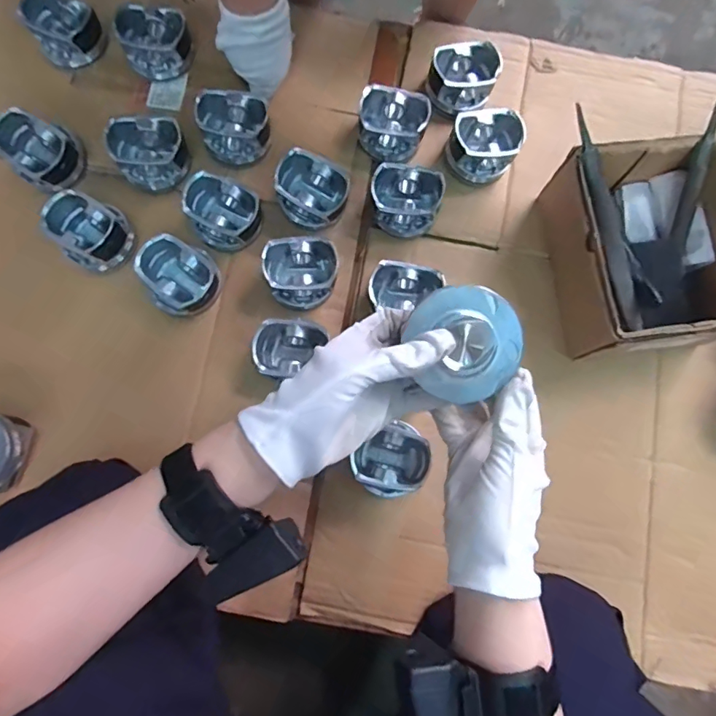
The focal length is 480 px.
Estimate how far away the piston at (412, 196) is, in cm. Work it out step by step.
Endpoints: (407, 164), (407, 239)
True size ≈ 8.0 cm
Apparent size = 239 - 164 = 75 px
Distance from the camera = focal length × true size / apparent size = 480 × 8.0 / 75 = 51.2 cm
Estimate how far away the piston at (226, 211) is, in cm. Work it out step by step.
Endpoints: (222, 176), (222, 251)
True size ≈ 8.0 cm
Apparent size = 251 - 176 = 75 px
Distance from the camera = focal length × true size / apparent size = 480 × 8.0 / 75 = 51.2 cm
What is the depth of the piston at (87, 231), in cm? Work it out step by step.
Endpoints: (45, 203), (129, 256)
True size ≈ 10.4 cm
Apparent size = √((129 - 45)² + (256 - 203)²) = 99 px
Distance from the camera = focal length × true size / apparent size = 480 × 10.4 / 99 = 50.4 cm
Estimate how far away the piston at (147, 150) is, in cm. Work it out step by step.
Endpoints: (108, 153), (190, 154)
True size ≈ 8.9 cm
Apparent size = √((190 - 108)² + (154 - 153)²) = 82 px
Distance from the camera = focal length × true size / apparent size = 480 × 8.9 / 82 = 52.1 cm
